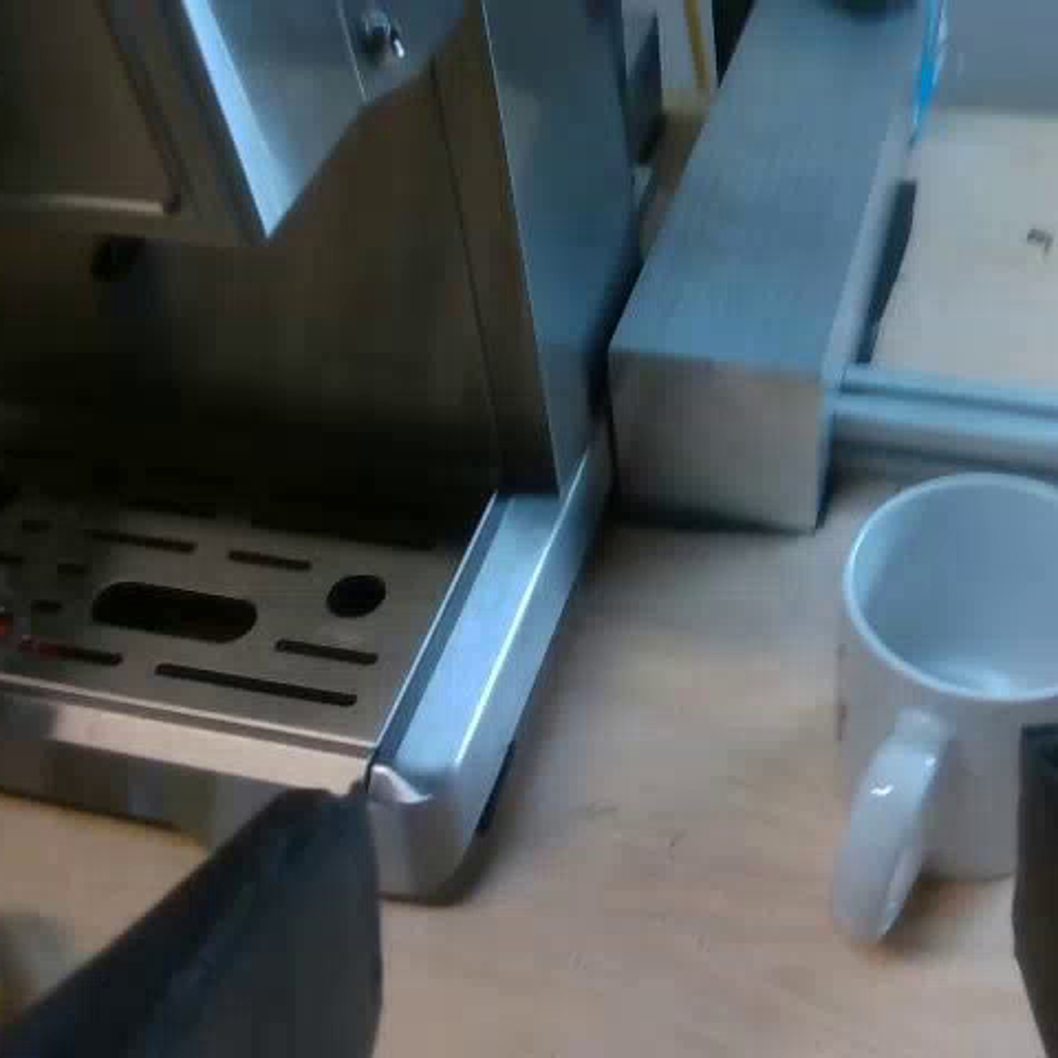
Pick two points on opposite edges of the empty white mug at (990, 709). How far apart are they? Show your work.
Real size ≈ 12.1 cm
Endpoints: (987, 876), (995, 475)
Apparent size = √((995 - 987)² + (876 - 475)²) = 401 px
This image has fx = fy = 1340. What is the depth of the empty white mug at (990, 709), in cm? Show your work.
Distance = focal length × real size / apparent size = 1340 × 12.1 / 401 = 40.4 cm
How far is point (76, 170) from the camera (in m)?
0.27
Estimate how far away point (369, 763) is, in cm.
39.1
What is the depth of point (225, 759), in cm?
40.0
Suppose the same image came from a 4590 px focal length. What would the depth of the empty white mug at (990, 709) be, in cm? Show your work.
Distance = focal length × real size / apparent size = 4590 × 12.1 / 401 = 138.5 cm
